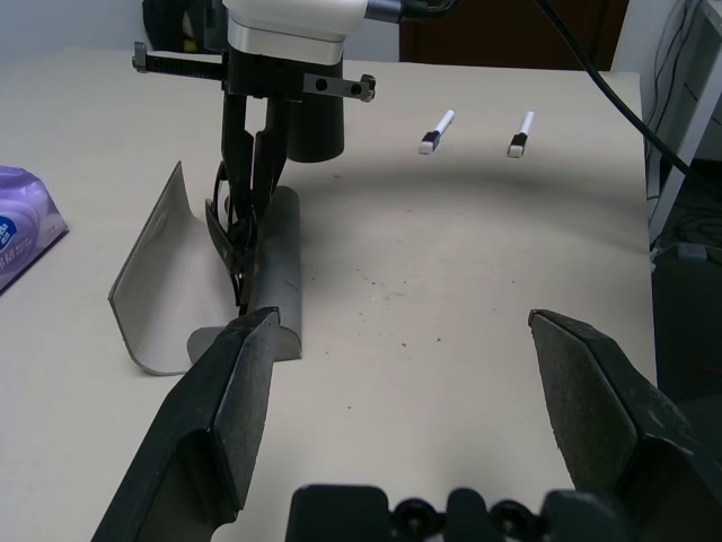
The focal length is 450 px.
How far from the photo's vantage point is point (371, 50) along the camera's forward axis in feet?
6.920

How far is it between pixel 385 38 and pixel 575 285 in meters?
2.117

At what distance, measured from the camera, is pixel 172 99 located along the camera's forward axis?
62.9 centimetres

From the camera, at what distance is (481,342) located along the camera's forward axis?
0.746 feet

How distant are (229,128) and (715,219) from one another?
1988 millimetres

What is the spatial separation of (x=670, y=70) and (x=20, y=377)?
84.14 inches

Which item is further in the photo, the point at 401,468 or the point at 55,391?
the point at 55,391

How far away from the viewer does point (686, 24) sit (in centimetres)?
158.3

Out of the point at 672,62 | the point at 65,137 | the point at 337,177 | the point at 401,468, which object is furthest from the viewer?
the point at 672,62

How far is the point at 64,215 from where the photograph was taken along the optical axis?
369 mm

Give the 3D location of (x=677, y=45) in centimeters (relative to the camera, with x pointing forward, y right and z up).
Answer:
(162.5, 116.9, 83.2)

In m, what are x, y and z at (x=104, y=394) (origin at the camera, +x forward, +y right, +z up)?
(0.217, -0.127, -0.061)

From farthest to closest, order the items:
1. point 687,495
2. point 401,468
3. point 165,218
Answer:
1. point 165,218
2. point 401,468
3. point 687,495

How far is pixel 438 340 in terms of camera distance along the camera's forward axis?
0.758 ft

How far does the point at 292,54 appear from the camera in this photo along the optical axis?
196 mm

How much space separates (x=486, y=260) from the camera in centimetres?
28.3

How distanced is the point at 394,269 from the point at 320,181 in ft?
0.472

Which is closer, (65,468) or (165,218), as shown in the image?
(65,468)

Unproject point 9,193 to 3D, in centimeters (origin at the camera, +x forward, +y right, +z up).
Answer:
(29.6, -23.8, 5.2)

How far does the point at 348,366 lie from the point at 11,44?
1.623 meters

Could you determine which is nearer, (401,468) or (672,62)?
(401,468)

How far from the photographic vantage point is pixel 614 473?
0.076m

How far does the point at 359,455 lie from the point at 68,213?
334 millimetres
